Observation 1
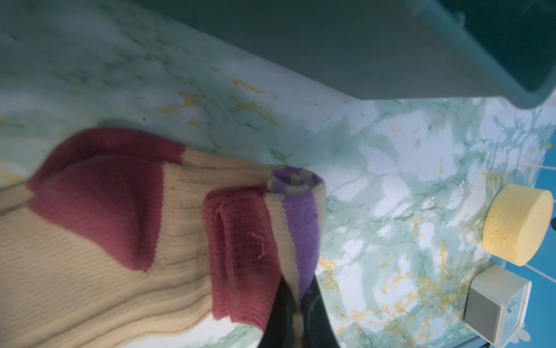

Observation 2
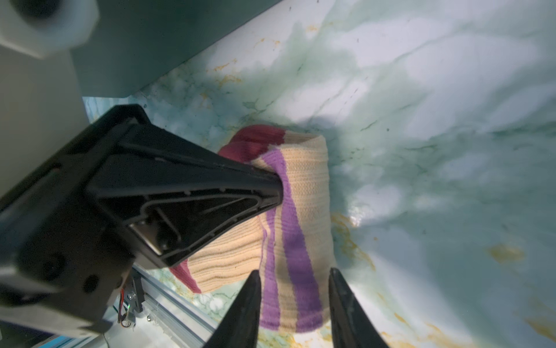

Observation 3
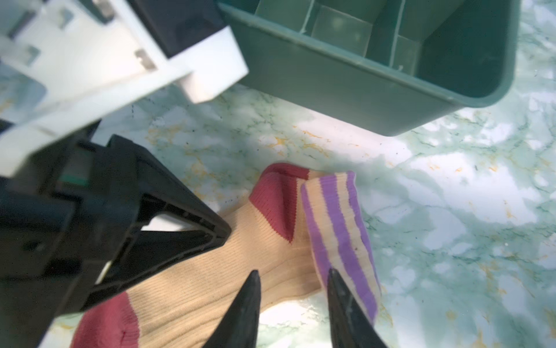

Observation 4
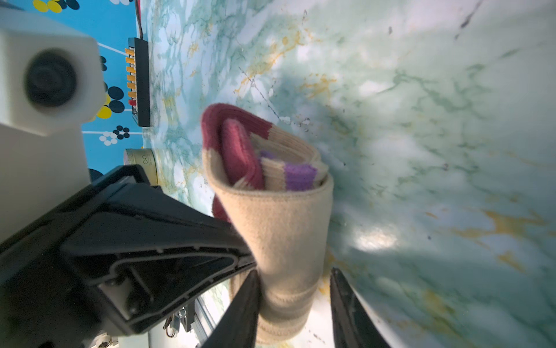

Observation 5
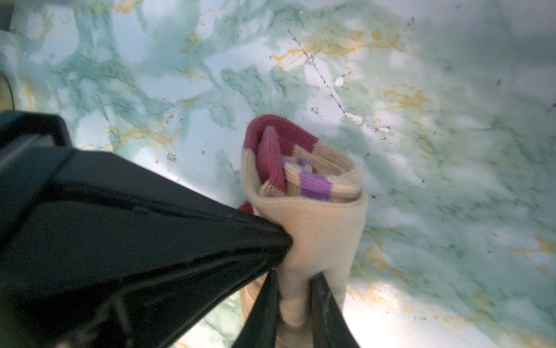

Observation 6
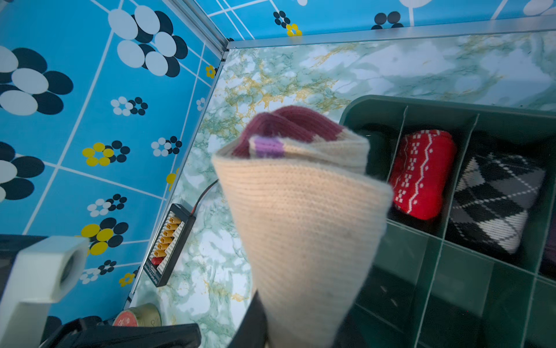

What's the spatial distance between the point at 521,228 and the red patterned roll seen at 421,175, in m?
approximately 0.086 meters
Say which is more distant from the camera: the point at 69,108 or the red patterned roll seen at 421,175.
the point at 69,108
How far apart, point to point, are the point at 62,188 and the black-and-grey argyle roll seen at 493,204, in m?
approximately 0.651 meters
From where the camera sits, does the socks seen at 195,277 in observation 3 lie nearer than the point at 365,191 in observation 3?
yes
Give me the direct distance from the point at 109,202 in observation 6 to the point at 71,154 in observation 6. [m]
approximately 0.117 meters
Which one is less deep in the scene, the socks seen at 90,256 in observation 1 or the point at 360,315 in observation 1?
the socks seen at 90,256 in observation 1
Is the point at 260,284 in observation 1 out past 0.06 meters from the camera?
yes
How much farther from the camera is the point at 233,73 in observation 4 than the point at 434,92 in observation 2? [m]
0.076 meters
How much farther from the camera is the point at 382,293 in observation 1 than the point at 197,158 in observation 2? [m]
0.101 meters
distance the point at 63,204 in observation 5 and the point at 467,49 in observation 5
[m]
approximately 0.163 meters
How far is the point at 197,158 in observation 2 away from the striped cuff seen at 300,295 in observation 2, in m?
approximately 0.082 meters
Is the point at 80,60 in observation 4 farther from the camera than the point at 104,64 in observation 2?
no
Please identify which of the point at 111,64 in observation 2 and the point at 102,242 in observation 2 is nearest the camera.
the point at 102,242 in observation 2
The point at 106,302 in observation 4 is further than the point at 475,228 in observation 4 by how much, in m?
approximately 0.026 meters
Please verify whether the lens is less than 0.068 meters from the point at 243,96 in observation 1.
no
